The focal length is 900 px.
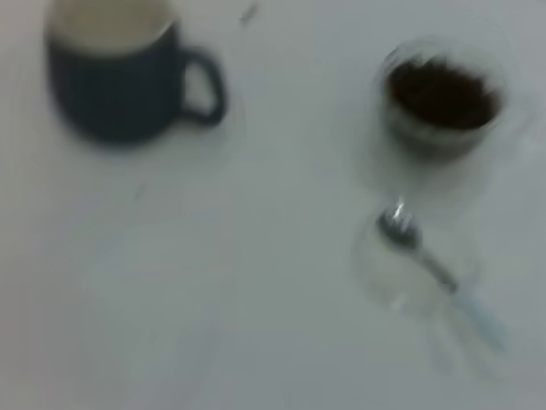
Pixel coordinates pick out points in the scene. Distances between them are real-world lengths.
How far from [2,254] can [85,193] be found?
0.216 ft

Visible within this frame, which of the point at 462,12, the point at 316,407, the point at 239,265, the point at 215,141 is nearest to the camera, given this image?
the point at 316,407

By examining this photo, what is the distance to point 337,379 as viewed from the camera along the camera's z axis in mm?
526

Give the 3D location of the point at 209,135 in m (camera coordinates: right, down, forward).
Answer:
(-0.043, -0.048, 0.632)

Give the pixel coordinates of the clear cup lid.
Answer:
[410, 268]

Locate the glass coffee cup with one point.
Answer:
[445, 97]

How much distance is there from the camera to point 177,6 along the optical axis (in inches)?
27.76

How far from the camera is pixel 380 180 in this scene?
619mm

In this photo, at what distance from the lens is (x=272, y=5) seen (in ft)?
2.344

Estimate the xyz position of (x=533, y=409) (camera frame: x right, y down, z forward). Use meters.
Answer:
(0.154, 0.121, 0.522)

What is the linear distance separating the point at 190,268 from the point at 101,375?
0.088 metres

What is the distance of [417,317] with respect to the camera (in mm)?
556

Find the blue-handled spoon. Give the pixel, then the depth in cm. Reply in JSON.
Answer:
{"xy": [439, 268], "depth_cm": 57.9}

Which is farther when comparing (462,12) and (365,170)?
(462,12)

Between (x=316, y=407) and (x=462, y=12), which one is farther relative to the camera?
(x=462, y=12)

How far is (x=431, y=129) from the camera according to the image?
0.583 metres

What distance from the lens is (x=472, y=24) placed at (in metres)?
0.719

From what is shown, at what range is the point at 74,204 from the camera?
0.590 m

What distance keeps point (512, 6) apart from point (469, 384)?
34.4cm

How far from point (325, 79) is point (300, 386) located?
0.820 ft
